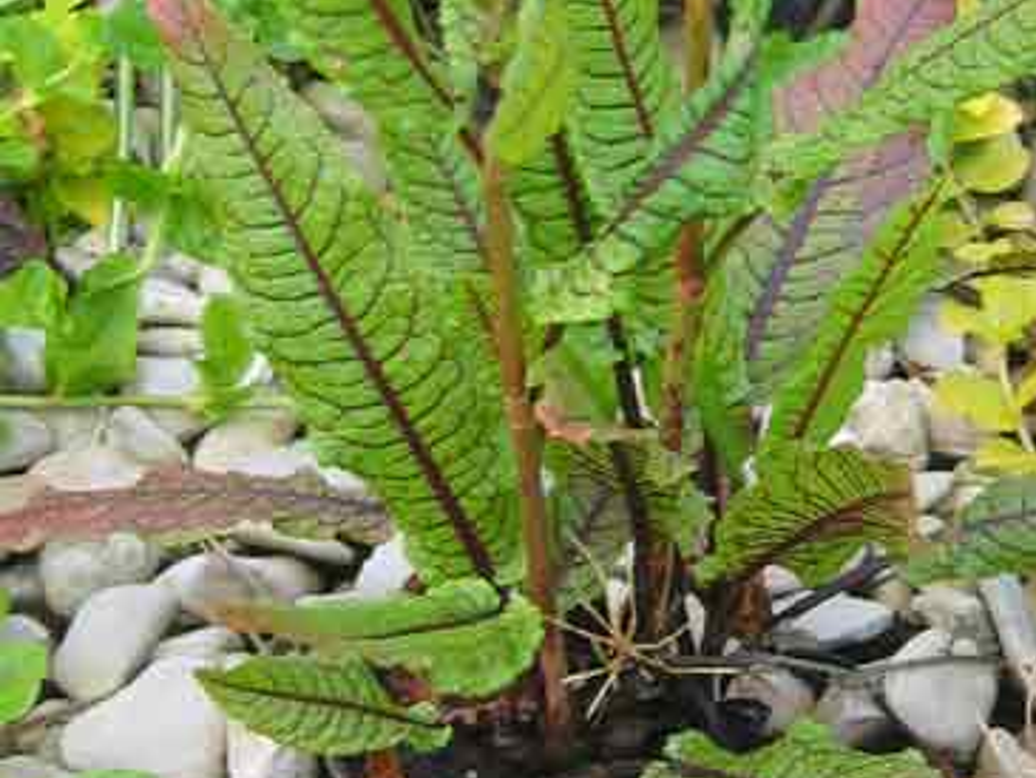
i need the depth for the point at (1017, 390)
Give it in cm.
103.2
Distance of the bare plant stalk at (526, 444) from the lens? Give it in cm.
80.0
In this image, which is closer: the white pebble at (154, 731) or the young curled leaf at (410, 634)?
young curled leaf
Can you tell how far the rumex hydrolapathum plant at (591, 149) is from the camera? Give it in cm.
80.2
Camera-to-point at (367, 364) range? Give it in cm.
81.6
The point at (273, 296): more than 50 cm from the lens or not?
yes
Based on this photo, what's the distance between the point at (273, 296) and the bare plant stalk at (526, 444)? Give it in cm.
7.4
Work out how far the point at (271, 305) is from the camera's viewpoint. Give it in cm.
80.6
